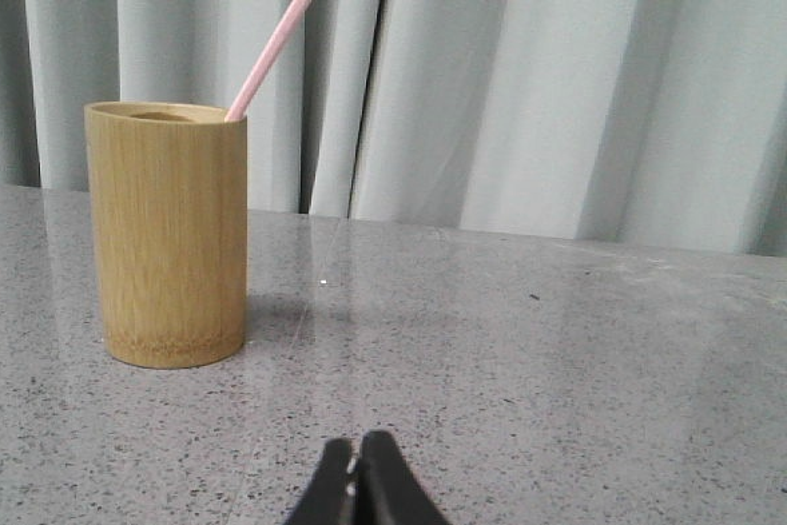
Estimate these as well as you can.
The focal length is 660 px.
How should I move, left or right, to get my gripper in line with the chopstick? Left.
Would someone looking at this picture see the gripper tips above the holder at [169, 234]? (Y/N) N.
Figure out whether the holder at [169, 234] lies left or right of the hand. Left.
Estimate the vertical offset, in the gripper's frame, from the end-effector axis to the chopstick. Up: 69mm.
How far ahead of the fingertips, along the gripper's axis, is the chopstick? 248mm.
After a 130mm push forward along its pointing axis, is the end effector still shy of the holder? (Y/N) Y.
